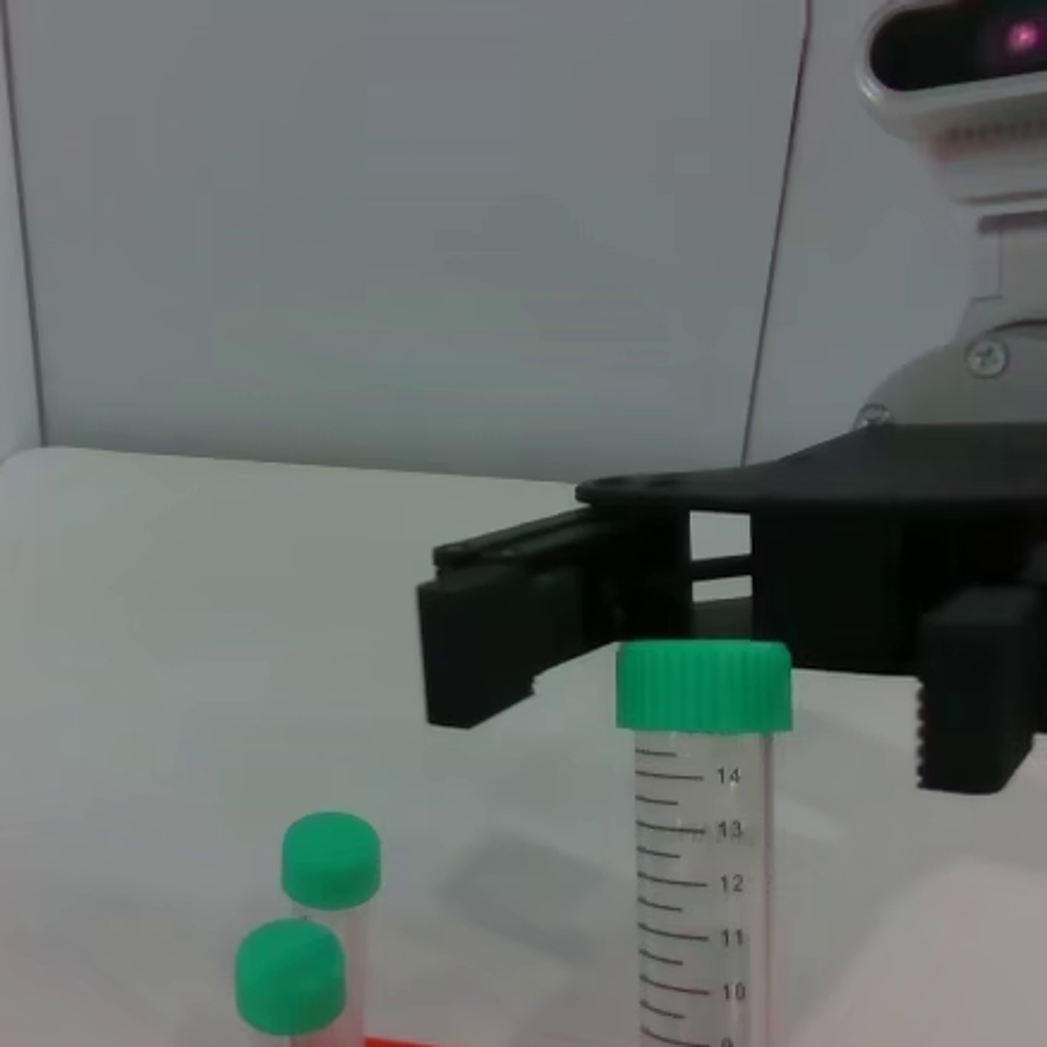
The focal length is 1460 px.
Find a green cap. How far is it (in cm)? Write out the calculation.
Pixel: (331, 851)
Opposite edges: (283, 861), (379, 861)
Apparent span = 379 - 283 = 96 px
True span ≈ 2.0 cm
Distance from the camera = focal length * true span / apparent span = 1460 * 2.0 / 96 = 30.4 cm
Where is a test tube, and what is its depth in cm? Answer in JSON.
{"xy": [288, 969], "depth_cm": 26.9}
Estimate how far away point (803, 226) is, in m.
0.70
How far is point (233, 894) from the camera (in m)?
0.47
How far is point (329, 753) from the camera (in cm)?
54.2
